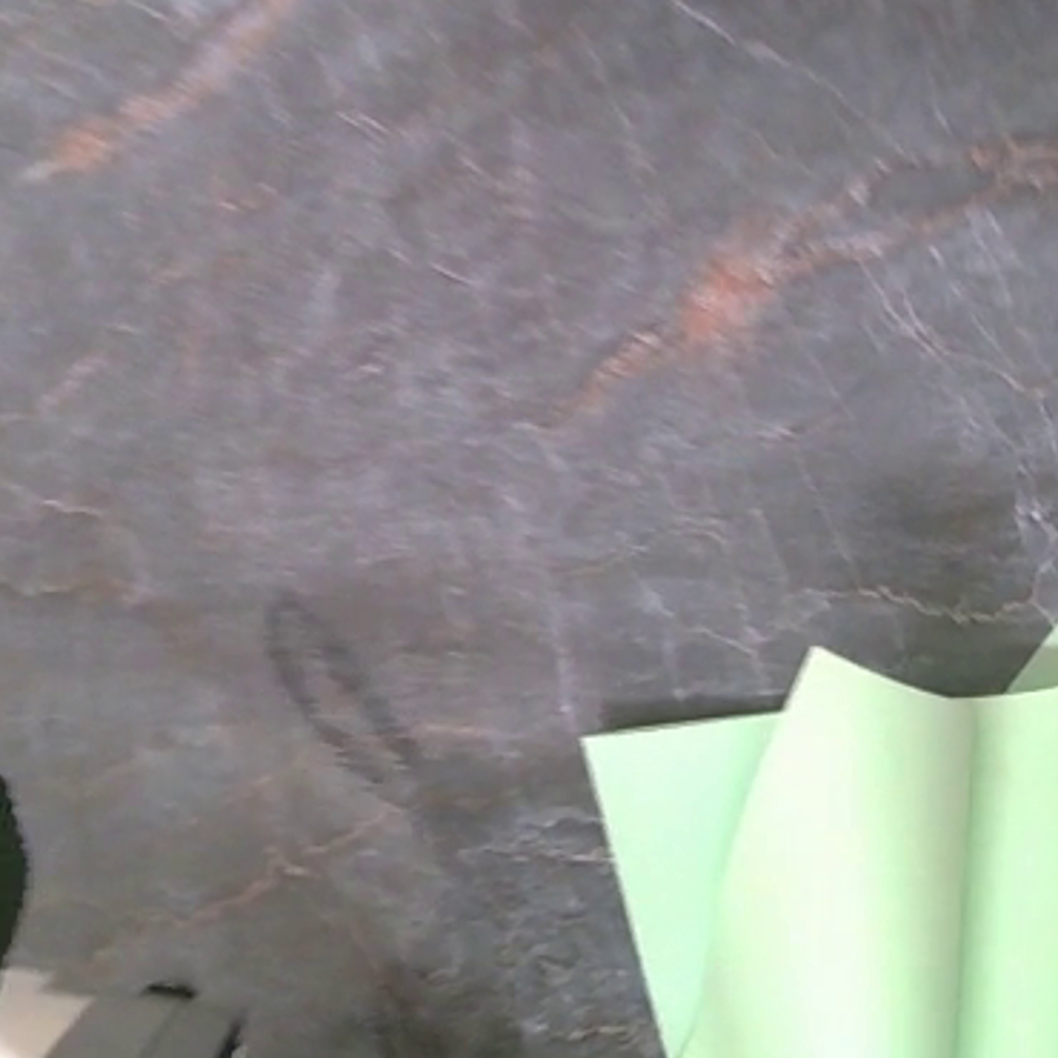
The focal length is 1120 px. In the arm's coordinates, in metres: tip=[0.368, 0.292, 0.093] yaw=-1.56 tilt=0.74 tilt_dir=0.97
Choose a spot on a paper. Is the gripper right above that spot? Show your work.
Paper: at (844, 862)
Where the gripper would land: (880, 638)
Offset right in the image ~ -0.001 m
Offset up in the image ~ -0.029 m
Image right, in the arm's axes = (cos(yaw), sin(yaw)) = (cos(-1.56), sin(-1.56)) = (0.011, -1.000)
Image up, in the arm's axes = (-sin(yaw), cos(yaw)) = (1.000, 0.011)
Move = offset right * image right + offset up * image up = -0.001 * (0.011, -1.000) + (-0.029) * (1.000, 0.011) = (-0.029, 0.001) m
Goal = tip + move = (0.368, 0.292) + (-0.029, 0.001) = (0.339, 0.293) m
Distance to move = sqrt((-0.029)**2 + 0.001**2) = 0.029 m
Lined up (within 0.02 m)? 0.029 >= 0.02, so no
